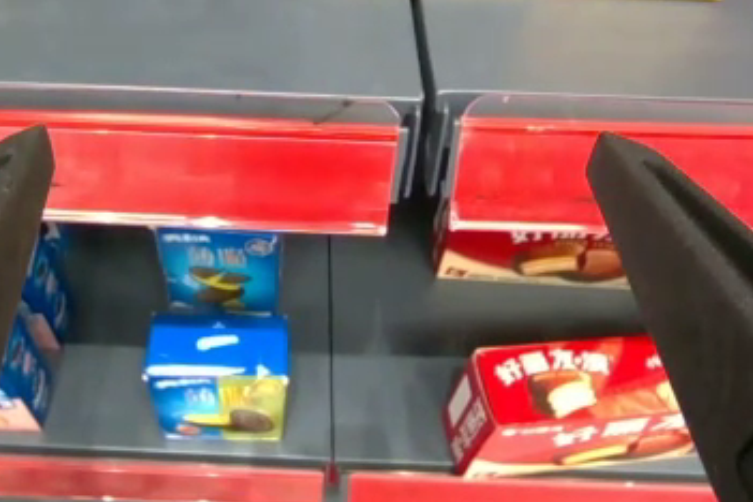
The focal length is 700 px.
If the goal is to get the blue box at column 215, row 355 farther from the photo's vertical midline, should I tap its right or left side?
Right
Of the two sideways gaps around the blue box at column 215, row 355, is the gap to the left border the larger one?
No
